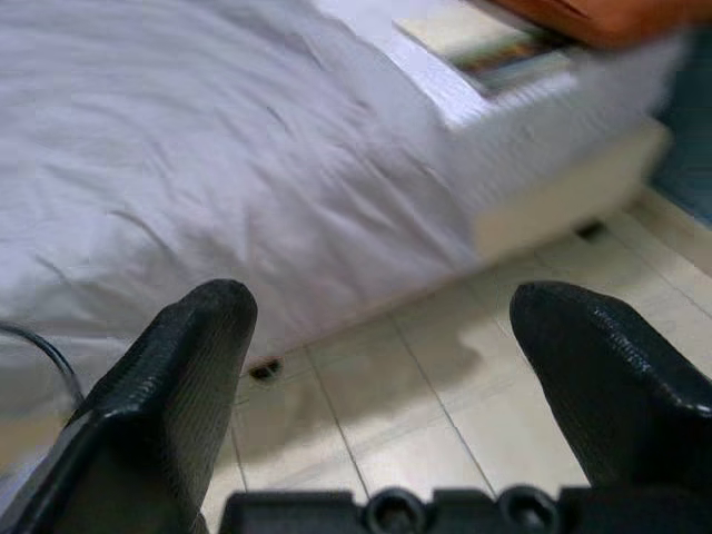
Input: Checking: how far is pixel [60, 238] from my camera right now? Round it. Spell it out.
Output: Fifty-four centimetres.
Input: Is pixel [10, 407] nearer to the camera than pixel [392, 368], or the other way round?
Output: Pixel [10, 407].
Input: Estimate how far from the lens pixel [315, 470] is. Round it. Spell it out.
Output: Seventy-nine centimetres.
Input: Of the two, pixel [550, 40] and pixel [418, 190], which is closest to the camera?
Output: Pixel [418, 190].
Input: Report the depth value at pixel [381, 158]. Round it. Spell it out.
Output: Fifty-eight centimetres.
